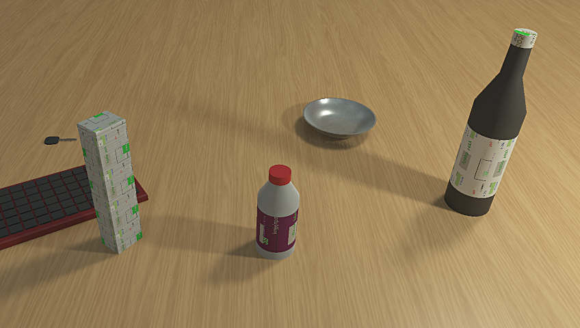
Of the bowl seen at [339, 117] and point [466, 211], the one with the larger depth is the bowl seen at [339, 117].
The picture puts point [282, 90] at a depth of 1148 millimetres.
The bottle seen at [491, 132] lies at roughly 731 millimetres from the camera.
